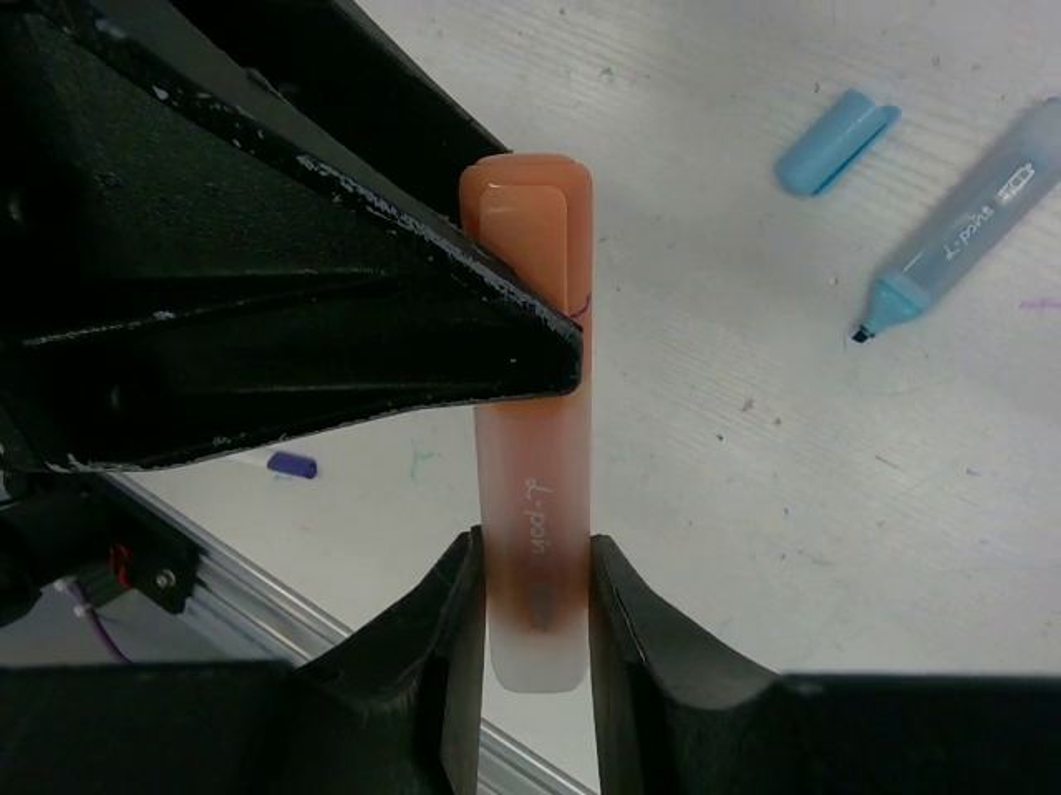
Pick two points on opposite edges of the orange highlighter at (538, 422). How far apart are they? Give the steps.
Actual size ≈ 2.2 cm
Edges: (477, 424), (591, 421)
Size in the image = √((591 - 477)² + (424 - 421)²) = 114 px
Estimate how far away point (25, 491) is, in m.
0.51
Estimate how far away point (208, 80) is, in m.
0.08
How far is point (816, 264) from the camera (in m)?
0.27
